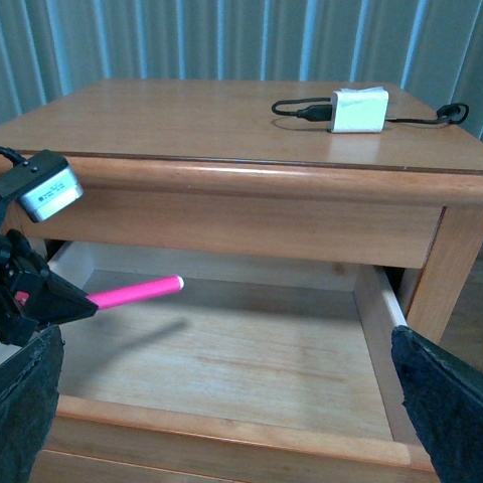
How much more forward travel do the fingers need to be level with the chest leg? No need to be exact. Don't use digits. -> Twenty-one centimetres
Please say if the open drawer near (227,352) is on the left or right of the tool. -> Right
Which is closest to the gripper fingers — the white box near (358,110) or the pink marker? -> The pink marker
Distance the end effector must still advance to draw even with the open drawer? No need to be exact. Don't use digits. -> Twenty-two centimetres
Please say whether the chest leg lies to the right of the robot's hand. -> Yes
